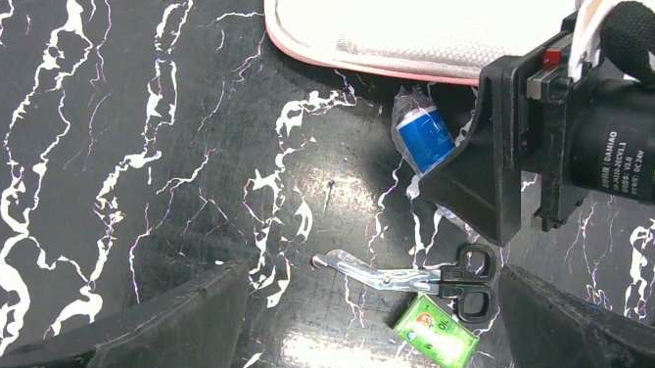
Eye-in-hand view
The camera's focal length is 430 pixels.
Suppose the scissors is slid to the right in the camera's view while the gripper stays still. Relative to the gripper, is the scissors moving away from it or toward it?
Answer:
away from it
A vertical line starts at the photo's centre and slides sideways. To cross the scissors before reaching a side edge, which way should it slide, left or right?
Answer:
right
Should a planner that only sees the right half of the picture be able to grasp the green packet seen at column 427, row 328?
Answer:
yes
